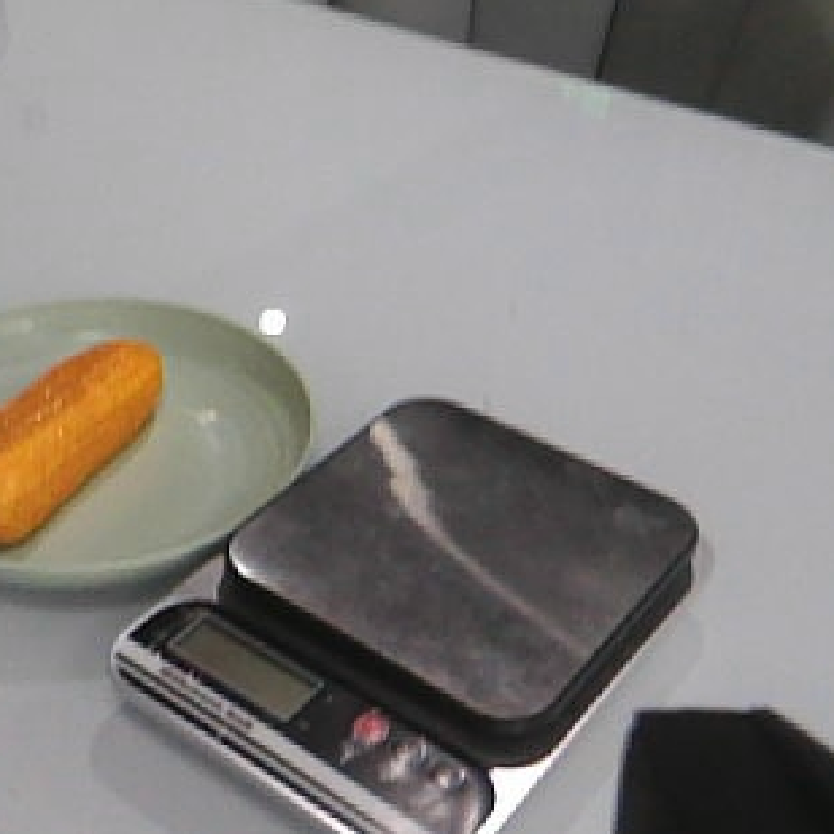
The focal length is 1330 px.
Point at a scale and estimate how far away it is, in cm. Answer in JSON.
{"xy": [395, 646], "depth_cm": 44.5}
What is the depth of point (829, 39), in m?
1.026
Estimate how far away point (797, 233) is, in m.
0.779
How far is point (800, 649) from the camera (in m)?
0.501
